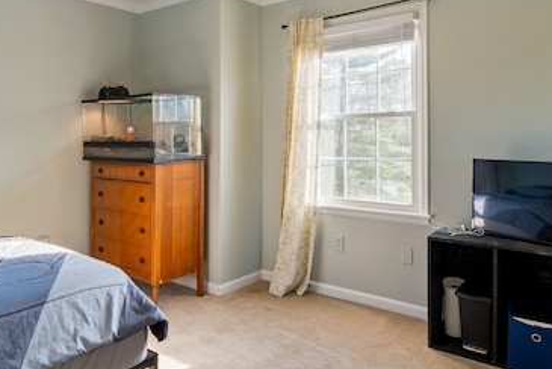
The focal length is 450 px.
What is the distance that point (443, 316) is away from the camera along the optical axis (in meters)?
2.86

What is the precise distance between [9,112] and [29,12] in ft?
2.61

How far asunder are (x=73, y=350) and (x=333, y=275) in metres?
2.28

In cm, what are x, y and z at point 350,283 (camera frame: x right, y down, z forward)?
(57, 75, 355)

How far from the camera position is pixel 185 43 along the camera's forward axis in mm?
3780

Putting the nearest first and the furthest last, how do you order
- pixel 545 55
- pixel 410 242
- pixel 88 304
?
pixel 88 304 < pixel 545 55 < pixel 410 242

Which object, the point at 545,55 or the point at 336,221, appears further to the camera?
the point at 336,221

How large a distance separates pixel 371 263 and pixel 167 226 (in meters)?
1.55

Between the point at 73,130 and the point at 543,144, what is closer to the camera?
the point at 543,144

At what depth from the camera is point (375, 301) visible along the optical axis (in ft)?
11.2

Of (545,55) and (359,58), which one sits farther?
(359,58)

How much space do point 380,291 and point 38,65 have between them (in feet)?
10.4

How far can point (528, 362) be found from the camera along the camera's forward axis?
2.48 m

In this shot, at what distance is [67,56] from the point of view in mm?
3668

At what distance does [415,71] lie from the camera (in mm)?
3082

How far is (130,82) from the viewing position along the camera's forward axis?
417 cm

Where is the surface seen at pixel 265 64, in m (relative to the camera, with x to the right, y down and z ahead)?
(-0.09, -1.05, 3.84)

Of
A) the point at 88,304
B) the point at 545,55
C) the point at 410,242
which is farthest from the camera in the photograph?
the point at 410,242

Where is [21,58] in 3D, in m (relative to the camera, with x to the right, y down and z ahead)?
(-1.96, -0.98, 3.40)

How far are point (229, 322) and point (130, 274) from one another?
965mm

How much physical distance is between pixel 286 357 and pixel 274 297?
95cm

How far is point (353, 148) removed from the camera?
3.47 meters

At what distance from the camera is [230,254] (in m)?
3.78
